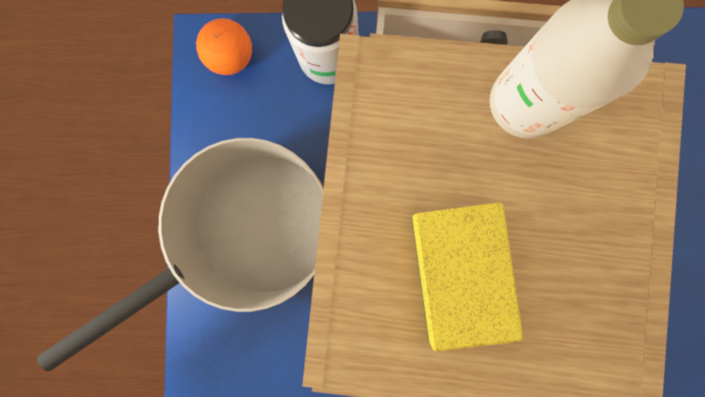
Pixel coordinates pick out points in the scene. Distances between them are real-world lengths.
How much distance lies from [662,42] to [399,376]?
591 mm

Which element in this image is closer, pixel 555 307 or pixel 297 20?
pixel 555 307

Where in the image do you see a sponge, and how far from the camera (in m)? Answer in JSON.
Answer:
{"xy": [466, 277], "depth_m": 0.373}

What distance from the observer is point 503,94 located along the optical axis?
0.36 m

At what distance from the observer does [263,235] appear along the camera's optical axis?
64.7cm

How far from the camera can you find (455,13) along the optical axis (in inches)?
22.16

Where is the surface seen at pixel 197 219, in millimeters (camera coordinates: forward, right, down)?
(648, -215, 29)

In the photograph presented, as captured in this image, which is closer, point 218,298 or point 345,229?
point 345,229

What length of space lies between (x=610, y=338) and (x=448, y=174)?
19.3 centimetres

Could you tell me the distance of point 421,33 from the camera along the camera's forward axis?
61.1 cm

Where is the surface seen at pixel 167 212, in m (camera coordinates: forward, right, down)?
(0.555, -0.220, 0.016)

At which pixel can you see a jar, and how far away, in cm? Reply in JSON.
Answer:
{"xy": [319, 33], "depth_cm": 51.3}

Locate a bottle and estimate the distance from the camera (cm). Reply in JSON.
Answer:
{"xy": [580, 62], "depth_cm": 26.5}

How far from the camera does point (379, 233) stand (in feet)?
1.32

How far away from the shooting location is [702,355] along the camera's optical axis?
2.041 ft

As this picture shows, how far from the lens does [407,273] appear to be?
1.314 feet

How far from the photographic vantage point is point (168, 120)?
1598 mm

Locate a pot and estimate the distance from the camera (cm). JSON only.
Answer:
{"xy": [226, 235], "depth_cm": 64.9}

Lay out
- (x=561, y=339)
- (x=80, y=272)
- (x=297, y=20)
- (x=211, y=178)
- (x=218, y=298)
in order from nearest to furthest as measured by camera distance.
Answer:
(x=561, y=339) → (x=297, y=20) → (x=218, y=298) → (x=211, y=178) → (x=80, y=272)

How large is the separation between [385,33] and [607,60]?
40.6 centimetres

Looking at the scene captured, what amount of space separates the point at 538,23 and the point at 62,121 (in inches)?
63.64
